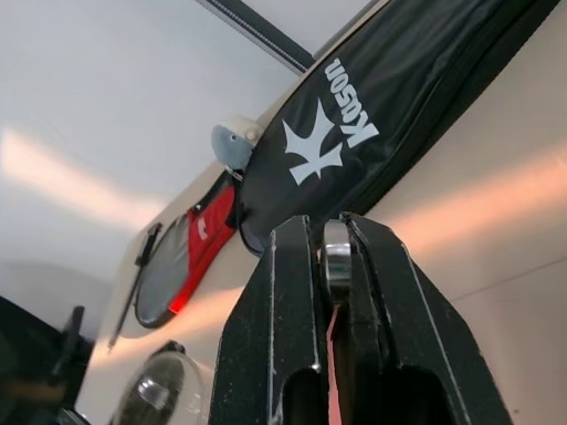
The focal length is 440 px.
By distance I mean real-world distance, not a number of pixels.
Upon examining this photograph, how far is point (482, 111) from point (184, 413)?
28.1 centimetres

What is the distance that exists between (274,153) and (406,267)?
43.1 centimetres

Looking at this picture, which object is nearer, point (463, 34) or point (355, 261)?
point (355, 261)

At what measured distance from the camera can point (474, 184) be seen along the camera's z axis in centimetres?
29.1

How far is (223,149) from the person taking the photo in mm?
562

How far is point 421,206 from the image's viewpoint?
320 mm

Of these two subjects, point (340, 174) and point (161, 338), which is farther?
point (161, 338)

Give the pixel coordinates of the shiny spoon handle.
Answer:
(337, 265)

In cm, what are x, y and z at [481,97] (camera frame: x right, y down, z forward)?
(14.5, -8.4, 31.5)

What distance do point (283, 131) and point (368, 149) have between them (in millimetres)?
176

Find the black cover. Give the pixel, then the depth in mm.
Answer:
(417, 99), 321 mm

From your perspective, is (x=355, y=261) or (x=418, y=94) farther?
(x=418, y=94)

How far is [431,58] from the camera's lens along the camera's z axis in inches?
12.53

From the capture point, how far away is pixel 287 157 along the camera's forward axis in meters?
0.464

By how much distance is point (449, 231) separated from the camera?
0.292m

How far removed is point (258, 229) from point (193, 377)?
0.215 metres

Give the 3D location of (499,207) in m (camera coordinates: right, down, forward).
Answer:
(0.134, -0.003, 0.270)

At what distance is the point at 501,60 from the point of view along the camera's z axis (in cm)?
30.8

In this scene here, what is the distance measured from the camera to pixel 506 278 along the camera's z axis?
0.813ft
